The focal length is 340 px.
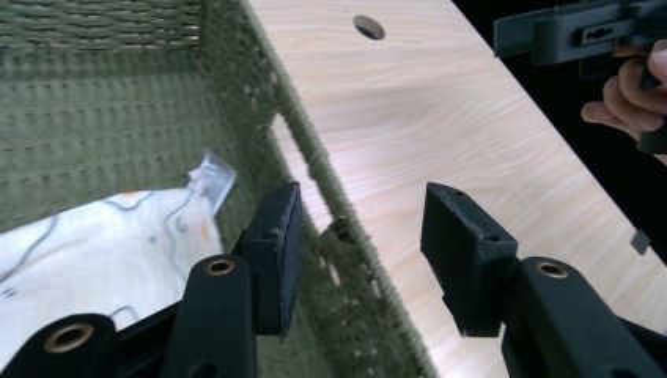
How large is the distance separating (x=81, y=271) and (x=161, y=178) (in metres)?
0.085

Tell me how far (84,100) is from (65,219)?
0.379ft

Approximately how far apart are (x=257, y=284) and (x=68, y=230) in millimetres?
183

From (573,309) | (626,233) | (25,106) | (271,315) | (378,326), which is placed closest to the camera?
(573,309)

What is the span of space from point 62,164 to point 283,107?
167 mm

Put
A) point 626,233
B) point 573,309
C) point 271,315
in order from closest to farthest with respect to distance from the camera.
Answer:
point 573,309 < point 271,315 < point 626,233

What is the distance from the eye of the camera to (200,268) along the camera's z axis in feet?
0.221

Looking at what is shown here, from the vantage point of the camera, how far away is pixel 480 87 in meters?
0.515

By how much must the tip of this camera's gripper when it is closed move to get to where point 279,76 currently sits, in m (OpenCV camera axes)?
(-0.040, -0.071, 0.079)

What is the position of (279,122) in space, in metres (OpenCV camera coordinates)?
(-0.053, -0.066, 0.334)

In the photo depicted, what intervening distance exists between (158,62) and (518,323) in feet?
1.104

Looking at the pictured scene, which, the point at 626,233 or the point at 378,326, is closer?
the point at 378,326

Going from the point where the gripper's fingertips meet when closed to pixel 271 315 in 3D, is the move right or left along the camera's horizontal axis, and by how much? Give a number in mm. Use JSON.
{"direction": "left", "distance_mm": 24}

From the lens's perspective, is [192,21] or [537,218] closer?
[192,21]

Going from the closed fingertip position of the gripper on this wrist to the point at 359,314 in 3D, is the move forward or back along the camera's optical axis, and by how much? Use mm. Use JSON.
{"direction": "forward", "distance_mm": 68}

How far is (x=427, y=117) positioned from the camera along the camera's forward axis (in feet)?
1.408

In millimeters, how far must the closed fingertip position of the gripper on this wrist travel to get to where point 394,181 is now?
247

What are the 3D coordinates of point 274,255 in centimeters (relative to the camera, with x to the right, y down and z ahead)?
(-1.3, 1.4, 7.2)

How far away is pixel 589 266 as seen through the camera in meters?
0.413

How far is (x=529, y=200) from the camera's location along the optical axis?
42.9 centimetres

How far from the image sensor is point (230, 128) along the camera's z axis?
297 mm

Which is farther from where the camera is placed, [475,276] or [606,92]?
[606,92]

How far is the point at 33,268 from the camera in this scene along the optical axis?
0.606ft

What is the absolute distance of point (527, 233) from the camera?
15.62 inches

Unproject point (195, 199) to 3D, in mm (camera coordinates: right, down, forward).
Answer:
(-92, 7, 227)

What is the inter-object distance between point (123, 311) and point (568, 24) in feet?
0.952

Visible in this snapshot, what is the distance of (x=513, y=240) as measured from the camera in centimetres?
7.1
